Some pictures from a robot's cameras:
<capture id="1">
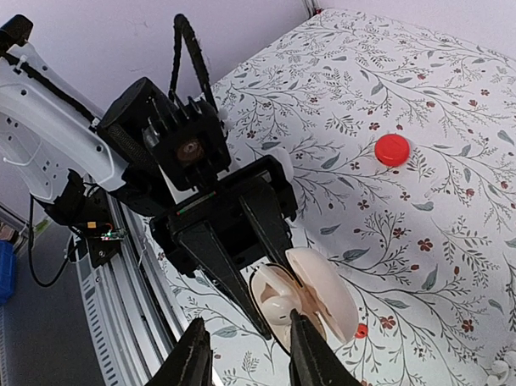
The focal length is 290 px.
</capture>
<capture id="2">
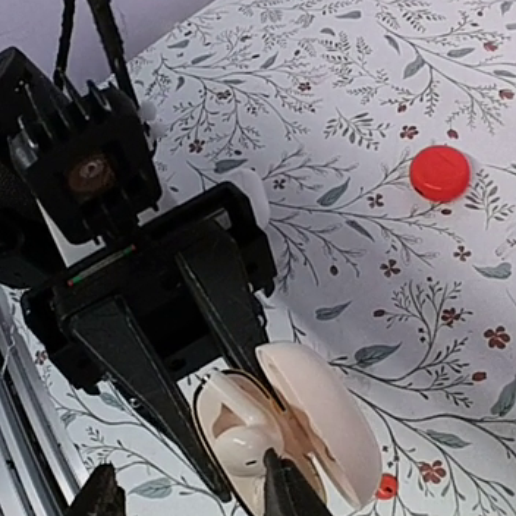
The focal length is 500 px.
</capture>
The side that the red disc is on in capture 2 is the right.
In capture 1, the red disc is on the right.
